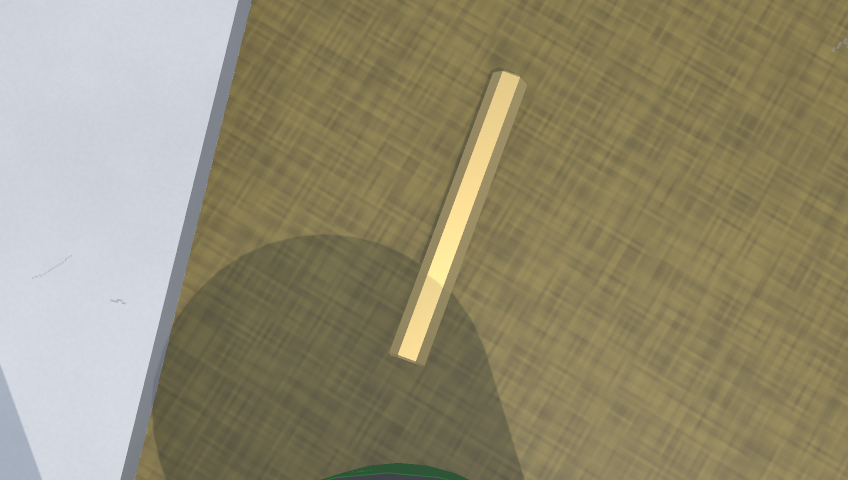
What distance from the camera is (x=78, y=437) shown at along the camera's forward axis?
0.245m

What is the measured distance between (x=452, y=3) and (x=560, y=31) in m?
0.024

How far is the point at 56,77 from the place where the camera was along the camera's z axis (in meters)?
0.257

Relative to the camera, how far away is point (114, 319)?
0.816 feet

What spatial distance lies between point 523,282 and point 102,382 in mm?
87

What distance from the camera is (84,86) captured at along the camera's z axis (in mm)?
256

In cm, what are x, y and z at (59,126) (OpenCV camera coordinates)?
(-7.3, -2.3, 25.5)

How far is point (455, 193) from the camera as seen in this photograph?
26.1 cm

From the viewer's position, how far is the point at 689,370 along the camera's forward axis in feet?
0.857

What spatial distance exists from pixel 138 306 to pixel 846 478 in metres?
0.147

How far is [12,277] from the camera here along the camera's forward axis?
250mm

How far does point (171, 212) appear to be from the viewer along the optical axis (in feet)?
0.828

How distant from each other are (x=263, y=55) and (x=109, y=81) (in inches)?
1.33

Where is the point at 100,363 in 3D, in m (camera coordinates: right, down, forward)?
(-0.063, 0.024, 0.247)

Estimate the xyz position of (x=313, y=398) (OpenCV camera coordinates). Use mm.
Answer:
(-23, 32, 260)

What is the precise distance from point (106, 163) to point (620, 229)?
10.6cm

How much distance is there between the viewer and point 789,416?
0.853 ft

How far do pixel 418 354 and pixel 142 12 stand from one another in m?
0.090
